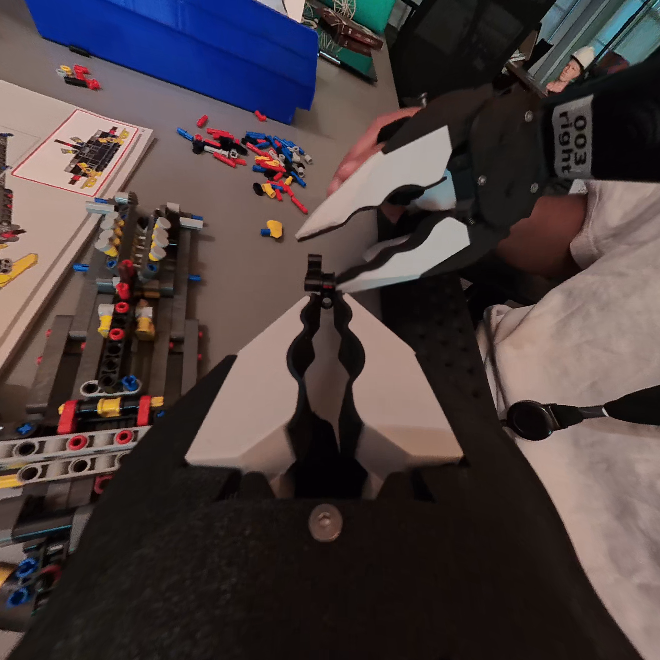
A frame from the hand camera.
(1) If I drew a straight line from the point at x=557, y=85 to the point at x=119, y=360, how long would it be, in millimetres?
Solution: 4305 millimetres.
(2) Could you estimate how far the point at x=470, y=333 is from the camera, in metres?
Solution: 0.265 metres.
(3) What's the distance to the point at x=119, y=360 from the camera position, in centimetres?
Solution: 13.1 centimetres.
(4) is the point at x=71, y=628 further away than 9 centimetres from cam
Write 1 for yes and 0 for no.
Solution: 0
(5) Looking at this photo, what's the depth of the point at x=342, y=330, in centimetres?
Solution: 12.8 centimetres.
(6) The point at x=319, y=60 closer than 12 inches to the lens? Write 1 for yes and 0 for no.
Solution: 0
